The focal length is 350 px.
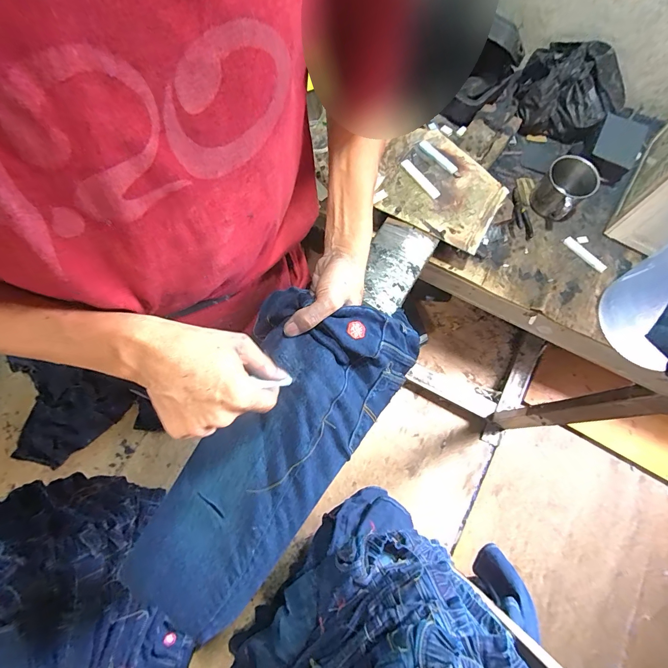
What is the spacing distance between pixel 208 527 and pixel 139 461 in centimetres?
114.7

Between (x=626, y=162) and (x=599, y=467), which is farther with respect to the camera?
(x=599, y=467)

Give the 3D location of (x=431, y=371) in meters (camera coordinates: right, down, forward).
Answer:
(0.386, 0.148, 1.388)

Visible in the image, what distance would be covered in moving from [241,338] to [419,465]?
1.19 m

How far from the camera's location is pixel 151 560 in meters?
0.45

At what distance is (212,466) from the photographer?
0.45 m

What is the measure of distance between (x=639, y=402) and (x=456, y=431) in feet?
2.34

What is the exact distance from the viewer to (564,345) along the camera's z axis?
65.0 cm

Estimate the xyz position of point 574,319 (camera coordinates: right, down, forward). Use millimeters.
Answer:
(405, -24, 593)

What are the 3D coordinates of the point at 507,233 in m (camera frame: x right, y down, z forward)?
(0.315, -0.184, 0.642)

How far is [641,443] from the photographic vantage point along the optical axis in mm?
1297

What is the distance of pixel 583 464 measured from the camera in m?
1.28

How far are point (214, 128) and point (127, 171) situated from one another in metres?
0.06

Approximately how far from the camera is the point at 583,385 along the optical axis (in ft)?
4.28

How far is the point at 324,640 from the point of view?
0.66m

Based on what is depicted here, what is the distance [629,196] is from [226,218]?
0.69m

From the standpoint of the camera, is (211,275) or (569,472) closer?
(211,275)

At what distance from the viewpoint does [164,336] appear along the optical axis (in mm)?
298

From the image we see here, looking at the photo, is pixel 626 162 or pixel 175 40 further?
pixel 626 162

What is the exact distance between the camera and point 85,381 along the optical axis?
137.1 cm

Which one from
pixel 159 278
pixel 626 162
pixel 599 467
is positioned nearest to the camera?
pixel 159 278

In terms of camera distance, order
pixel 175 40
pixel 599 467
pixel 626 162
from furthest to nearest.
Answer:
pixel 599 467 > pixel 626 162 > pixel 175 40

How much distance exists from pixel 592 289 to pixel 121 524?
1.04m
